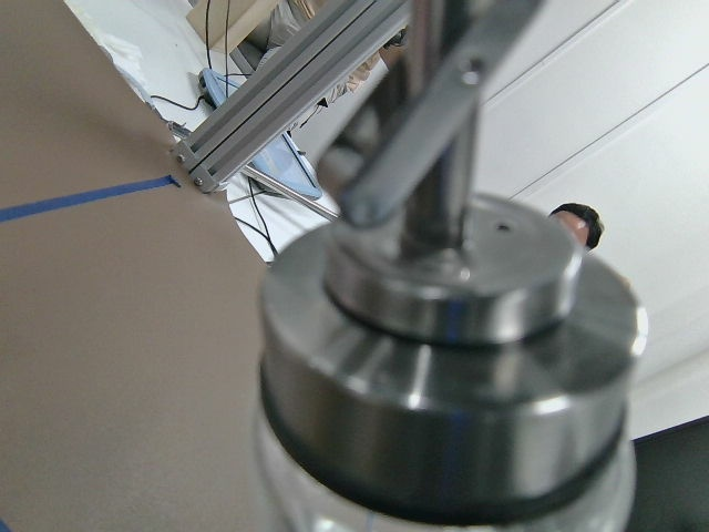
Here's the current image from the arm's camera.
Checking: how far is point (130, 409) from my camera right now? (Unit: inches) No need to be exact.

Roughly 14 in.

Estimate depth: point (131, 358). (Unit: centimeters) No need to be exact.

Roughly 39 cm.

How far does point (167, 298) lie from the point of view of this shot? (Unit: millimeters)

Approximately 460 mm.

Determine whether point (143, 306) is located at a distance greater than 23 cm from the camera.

Yes.

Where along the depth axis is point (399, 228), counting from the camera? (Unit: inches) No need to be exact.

6 in from the camera.

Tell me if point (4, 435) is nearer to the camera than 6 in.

No.

